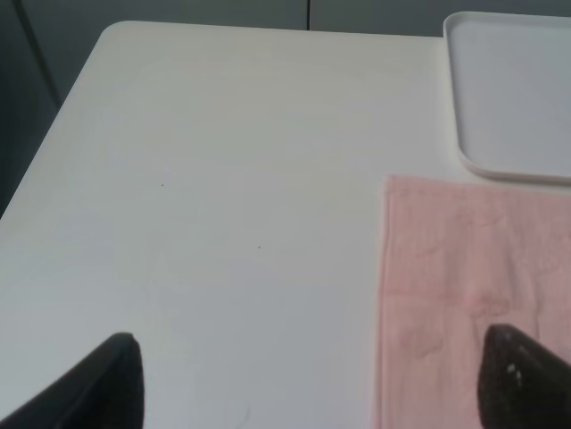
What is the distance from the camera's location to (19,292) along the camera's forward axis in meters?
0.41

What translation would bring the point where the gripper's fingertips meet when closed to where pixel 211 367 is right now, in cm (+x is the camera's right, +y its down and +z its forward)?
(-5.8, 7.3, 25.2)

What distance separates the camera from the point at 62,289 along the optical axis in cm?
41.0

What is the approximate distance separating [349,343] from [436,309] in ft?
0.24

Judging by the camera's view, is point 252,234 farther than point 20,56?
No

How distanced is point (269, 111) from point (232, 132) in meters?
0.05

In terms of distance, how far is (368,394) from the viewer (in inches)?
14.51

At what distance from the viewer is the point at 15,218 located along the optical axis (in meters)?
0.45

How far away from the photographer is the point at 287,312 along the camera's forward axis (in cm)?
40.5

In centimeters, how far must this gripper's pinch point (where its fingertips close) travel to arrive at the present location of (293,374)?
26.3

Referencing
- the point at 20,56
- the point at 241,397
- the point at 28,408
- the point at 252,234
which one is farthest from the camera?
the point at 20,56

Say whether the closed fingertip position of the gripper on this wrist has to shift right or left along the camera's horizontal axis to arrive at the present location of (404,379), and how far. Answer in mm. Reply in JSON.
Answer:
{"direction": "right", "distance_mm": 76}

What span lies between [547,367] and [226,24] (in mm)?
701

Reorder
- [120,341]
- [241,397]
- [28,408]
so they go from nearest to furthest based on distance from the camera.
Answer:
1. [28,408]
2. [120,341]
3. [241,397]

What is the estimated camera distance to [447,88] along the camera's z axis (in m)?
0.57

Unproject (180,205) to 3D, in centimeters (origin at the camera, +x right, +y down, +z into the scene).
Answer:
(-9.4, -1.1, 46.5)

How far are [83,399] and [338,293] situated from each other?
13.12 inches

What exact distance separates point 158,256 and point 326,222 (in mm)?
141

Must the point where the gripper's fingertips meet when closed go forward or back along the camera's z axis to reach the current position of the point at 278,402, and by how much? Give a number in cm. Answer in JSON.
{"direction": "forward", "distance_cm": 23.9}

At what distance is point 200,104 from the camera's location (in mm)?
546

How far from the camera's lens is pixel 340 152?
512mm

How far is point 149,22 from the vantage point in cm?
62.8

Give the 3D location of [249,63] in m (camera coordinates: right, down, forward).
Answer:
(-0.044, -0.169, 0.591)

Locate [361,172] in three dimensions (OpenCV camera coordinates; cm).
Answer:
(6.6, -4.2, 49.6)

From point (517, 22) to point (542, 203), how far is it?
0.930 ft

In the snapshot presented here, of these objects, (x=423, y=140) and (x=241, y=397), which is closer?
(x=241, y=397)

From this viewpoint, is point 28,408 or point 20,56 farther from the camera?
point 20,56
